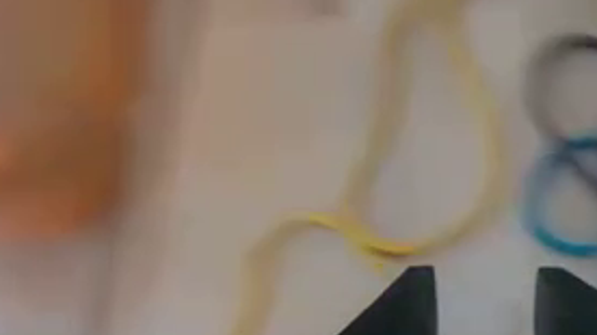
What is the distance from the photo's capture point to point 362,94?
18.7 cm

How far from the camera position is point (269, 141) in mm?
190

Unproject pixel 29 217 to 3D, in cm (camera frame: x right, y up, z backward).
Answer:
(-6.1, -1.2, -17.6)

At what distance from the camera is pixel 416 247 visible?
16.7cm

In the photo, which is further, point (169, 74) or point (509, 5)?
point (169, 74)

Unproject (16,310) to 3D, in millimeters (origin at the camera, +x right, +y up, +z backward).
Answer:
(-71, -37, -194)

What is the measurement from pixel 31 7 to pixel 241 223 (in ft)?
0.224

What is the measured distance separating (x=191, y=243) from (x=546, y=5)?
0.367 ft

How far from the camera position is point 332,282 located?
0.171m

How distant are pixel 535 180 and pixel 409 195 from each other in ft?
0.102

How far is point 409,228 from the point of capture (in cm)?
17.0

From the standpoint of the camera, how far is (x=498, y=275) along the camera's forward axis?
6.25 inches

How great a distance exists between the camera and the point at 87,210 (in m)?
0.194

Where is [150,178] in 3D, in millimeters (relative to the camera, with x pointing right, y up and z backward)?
(-38, -3, -197)

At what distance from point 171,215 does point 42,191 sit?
32 millimetres

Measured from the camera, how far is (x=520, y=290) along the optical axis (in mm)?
156

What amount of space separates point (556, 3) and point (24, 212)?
0.463 feet

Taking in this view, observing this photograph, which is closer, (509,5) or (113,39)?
(509,5)

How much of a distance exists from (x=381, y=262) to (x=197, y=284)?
0.047m

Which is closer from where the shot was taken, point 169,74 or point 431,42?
point 431,42

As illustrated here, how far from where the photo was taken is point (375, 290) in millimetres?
167
